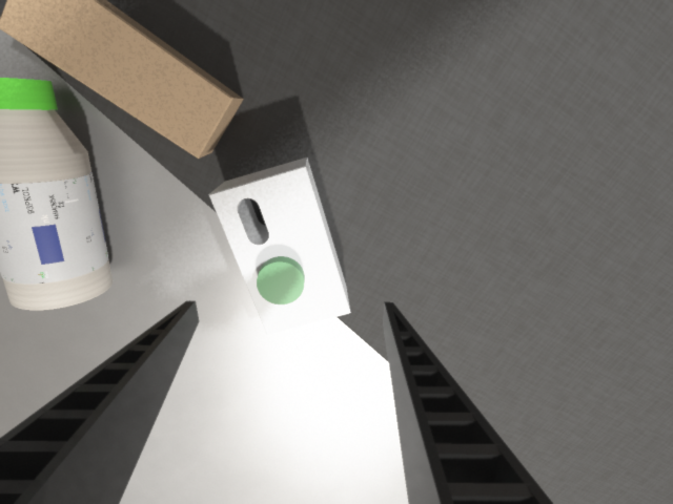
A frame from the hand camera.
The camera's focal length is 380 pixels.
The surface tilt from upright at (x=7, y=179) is 80 deg.
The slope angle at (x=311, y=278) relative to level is 0 deg.
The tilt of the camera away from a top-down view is 21 deg.
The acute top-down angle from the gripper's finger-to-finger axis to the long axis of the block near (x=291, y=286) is 74 deg.
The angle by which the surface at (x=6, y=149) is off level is 30 deg.
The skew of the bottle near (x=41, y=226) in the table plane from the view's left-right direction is 88 deg.
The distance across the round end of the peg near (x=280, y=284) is 25 millimetres.
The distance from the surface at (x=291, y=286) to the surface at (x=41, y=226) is 123 millimetres.
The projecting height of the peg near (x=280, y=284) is 8 millimetres.
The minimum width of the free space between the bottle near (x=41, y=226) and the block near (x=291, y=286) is 65 millimetres.
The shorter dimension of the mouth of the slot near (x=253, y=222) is 12 millimetres.
